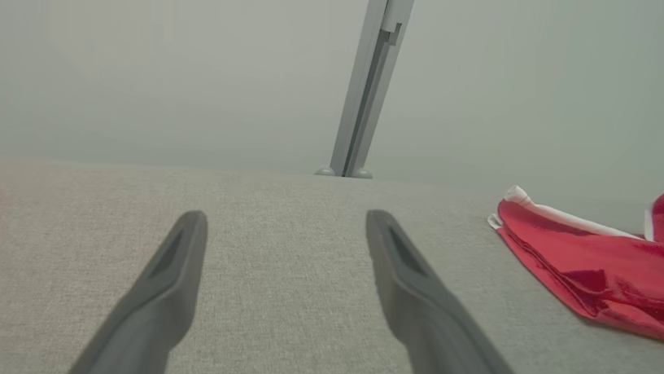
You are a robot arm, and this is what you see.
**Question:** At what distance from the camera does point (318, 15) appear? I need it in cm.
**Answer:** Close to 60.8 centimetres.

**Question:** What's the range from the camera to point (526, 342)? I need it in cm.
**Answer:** The camera is 25.1 centimetres from point (526, 342).

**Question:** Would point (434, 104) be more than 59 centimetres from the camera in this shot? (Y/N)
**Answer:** Y

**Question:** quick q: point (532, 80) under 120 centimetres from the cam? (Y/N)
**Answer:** Y

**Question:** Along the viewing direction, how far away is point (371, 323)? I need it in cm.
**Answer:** Around 23.6 centimetres.

